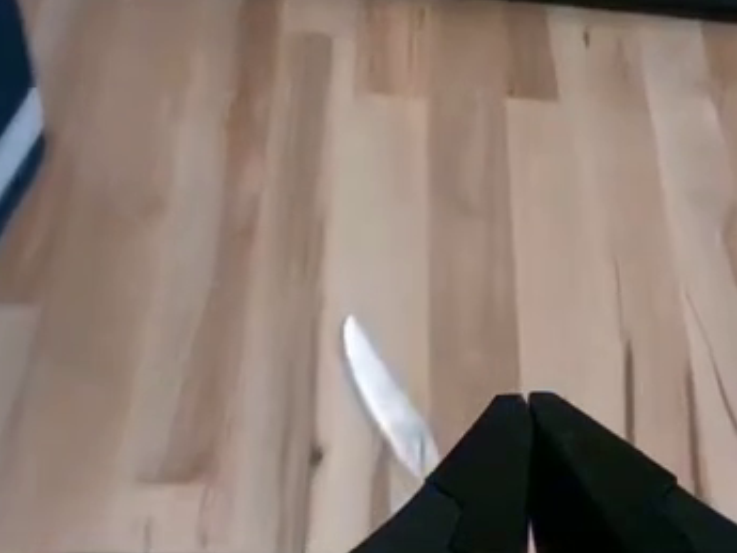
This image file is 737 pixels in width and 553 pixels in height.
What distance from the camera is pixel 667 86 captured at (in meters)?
0.421

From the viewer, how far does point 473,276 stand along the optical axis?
1.173 ft

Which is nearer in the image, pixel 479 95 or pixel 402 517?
pixel 402 517

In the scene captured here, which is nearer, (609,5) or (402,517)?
(402,517)

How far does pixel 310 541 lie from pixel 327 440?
44 millimetres

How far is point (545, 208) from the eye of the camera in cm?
37.8

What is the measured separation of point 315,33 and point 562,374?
251 millimetres

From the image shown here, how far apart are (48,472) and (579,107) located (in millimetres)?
340

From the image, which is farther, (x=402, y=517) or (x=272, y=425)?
(x=272, y=425)

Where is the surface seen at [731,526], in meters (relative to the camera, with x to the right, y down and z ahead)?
(0.034, 0.023, 0.060)

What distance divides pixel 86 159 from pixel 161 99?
53 millimetres

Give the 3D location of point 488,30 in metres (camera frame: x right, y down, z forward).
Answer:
(0.076, -0.154, 0.436)

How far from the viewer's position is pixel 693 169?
393mm

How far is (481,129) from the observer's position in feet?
1.317

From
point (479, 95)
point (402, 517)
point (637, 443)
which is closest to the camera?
point (402, 517)

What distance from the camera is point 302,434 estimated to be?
1.044 feet

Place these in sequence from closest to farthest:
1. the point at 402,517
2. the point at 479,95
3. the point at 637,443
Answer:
the point at 402,517, the point at 637,443, the point at 479,95

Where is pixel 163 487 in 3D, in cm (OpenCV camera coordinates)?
(-8.8, 9.2, 30.7)

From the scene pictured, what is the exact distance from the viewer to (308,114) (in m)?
0.401

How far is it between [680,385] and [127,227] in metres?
0.291

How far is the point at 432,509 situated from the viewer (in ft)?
0.219

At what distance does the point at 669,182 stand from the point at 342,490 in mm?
253

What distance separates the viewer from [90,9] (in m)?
0.429
